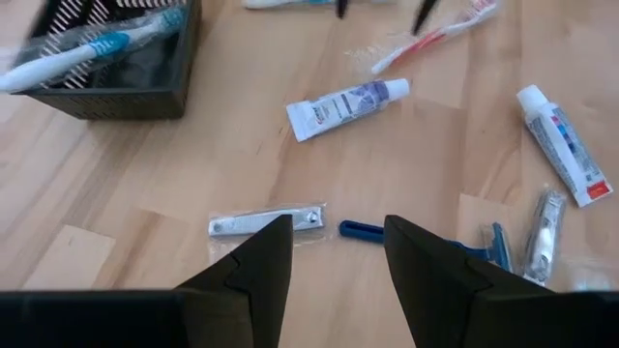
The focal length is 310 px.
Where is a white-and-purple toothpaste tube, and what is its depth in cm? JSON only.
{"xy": [548, 125], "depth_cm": 24.3}
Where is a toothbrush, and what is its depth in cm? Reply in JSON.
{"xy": [33, 72], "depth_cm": 20.3}
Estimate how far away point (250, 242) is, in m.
0.083
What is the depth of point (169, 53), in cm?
28.5
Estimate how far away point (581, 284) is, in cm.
21.1
